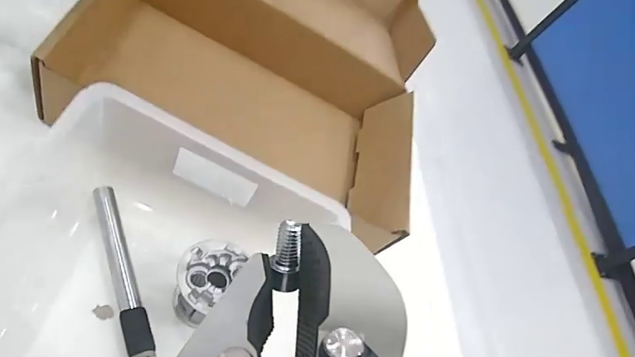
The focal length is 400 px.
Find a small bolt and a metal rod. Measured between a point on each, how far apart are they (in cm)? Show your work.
Small bolt: pixel (285, 251), depth ≈ 11.8 cm
Metal rod: pixel (117, 263), depth ≈ 28.7 cm
Offset across the image ≈ 13.0 cm
Depth offset = 28.7 - 11.8 = 16.9 cm
Straight-line distance = sqrt(offset across the image^2 + depth offset^2) = sqrt(13.0^2 + 16.9^2) = 21.3 cm
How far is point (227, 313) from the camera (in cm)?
9.7
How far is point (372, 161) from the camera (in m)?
0.441
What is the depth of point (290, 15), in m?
0.455
